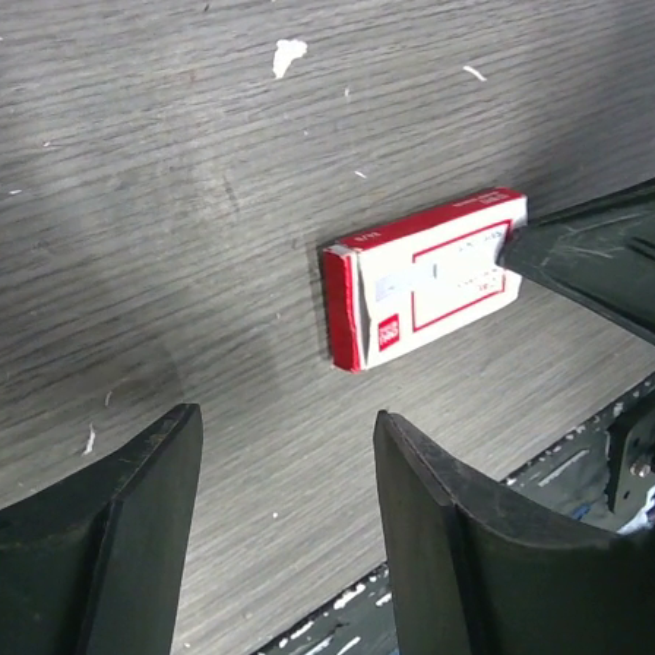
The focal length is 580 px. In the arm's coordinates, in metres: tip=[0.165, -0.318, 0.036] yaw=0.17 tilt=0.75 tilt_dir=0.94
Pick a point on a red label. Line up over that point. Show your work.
Red label: at (389, 332)
Going straight down, the gripper lands at: (246, 389)
Offset right in the image ≈ 0.042 m
Offset up in the image ≈ 0.013 m
Image right, in the arm's axes = (cos(yaw), sin(yaw)) = (cos(0.17), sin(0.17)) = (0.986, 0.169)
Image up, in the arm's axes = (-sin(yaw), cos(yaw)) = (-0.169, 0.986)
Move = offset right * image right + offset up * image up = 0.042 * (0.986, 0.169) + 0.013 * (-0.169, 0.986) = (0.039, 0.020) m
Target = tip + move = (0.165, -0.318) + (0.039, 0.020) = (0.204, -0.298) m
Distance to move = sqrt(0.039^2 + 0.020^2) = 0.044 m
Lined up already (within 0.02 m)? 0.044 >= 0.02, so no
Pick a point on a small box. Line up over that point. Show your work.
Small box: at (405, 281)
Going straight down, the gripper lands at: (246, 389)
Offset right in the image ≈ 0.046 m
Offset up in the image ≈ 0.029 m
Image right, in the arm's axes = (cos(yaw), sin(yaw)) = (cos(0.17), sin(0.17)) = (0.986, 0.169)
Image up, in the arm's axes = (-sin(yaw), cos(yaw)) = (-0.169, 0.986)
Move = offset right * image right + offset up * image up = 0.046 * (0.986, 0.169) + 0.029 * (-0.169, 0.986) = (0.040, 0.036) m
Target = tip + move = (0.165, -0.318) + (0.040, 0.036) = (0.205, -0.282) m
Distance to move = sqrt(0.040^2 + 0.036^2) = 0.054 m
Lined up already (within 0.02 m)? 0.054 >= 0.02, so no
